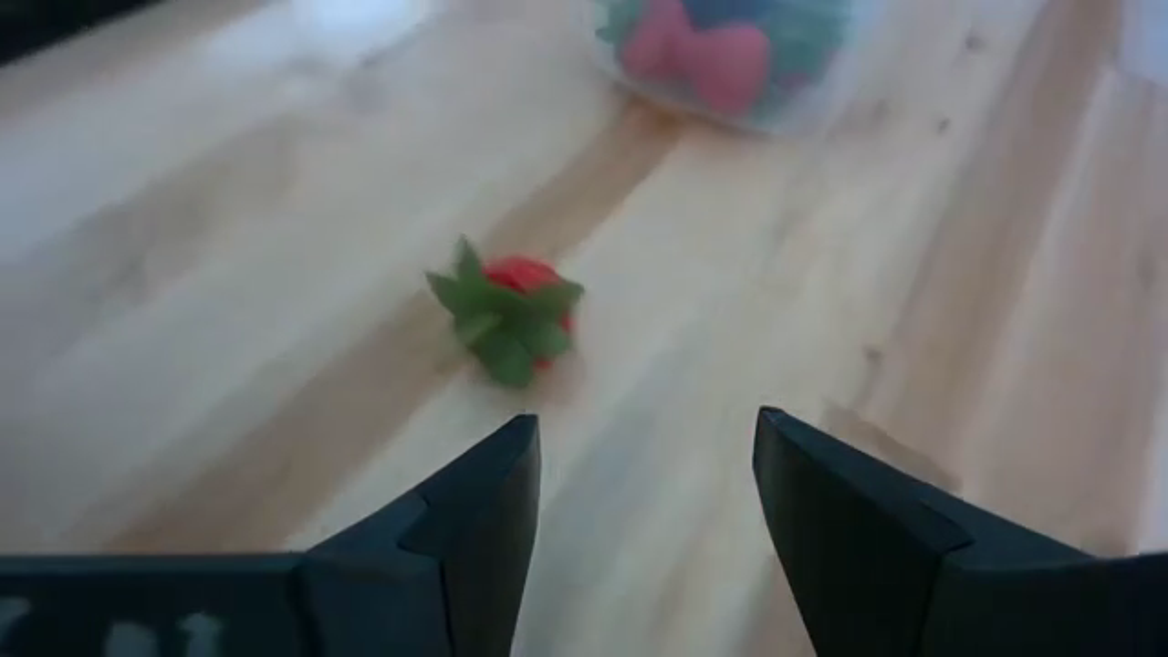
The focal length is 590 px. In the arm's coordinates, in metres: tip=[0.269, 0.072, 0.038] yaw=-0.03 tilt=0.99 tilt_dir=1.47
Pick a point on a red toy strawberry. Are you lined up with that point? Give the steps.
Red toy strawberry: at (508, 300)
Spot straight below the gripper: (609, 525)
Gap right in the image: about -0.028 m
Gap up in the image: about 0.046 m
Image right, in the arm's axes = (cos(yaw), sin(yaw)) = (cos(-0.03), sin(-0.03)) = (1.000, -0.030)
Image up, in the arm's axes = (-sin(yaw), cos(yaw)) = (0.030, 1.000)
Move = gap right * image right + gap up * image up = -0.028 * (1.000, -0.030) + 0.046 * (0.030, 1.000) = (-0.027, 0.047) m
Target = tip + move = (0.269, 0.072) + (-0.027, 0.047) = (0.242, 0.119) m
Length of the move = sqrt((-0.027)^2 + 0.047^2) = 0.054 m
Lined up (within 0.02 m)? 0.054 >= 0.02, so no
